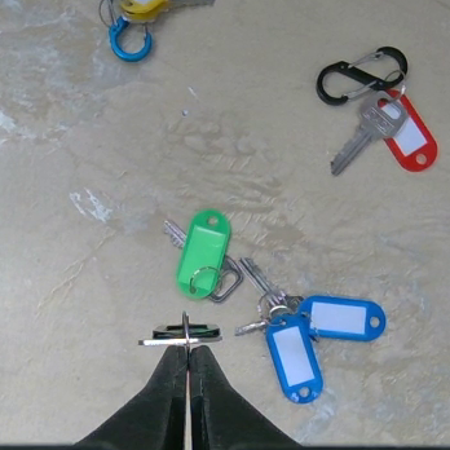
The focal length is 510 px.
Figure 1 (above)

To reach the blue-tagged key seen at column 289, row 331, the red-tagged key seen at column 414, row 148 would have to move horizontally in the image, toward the left.
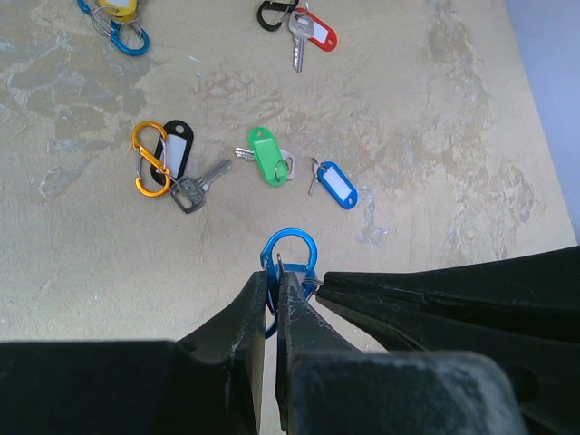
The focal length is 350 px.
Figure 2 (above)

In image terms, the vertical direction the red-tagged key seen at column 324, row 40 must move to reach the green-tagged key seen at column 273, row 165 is down.
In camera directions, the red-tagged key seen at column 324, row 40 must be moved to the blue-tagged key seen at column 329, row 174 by 0 cm right, 12 cm down and 1 cm back.
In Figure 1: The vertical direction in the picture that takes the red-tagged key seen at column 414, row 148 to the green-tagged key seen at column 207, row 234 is down.
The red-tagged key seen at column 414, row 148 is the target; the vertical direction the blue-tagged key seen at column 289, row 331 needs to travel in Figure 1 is up.
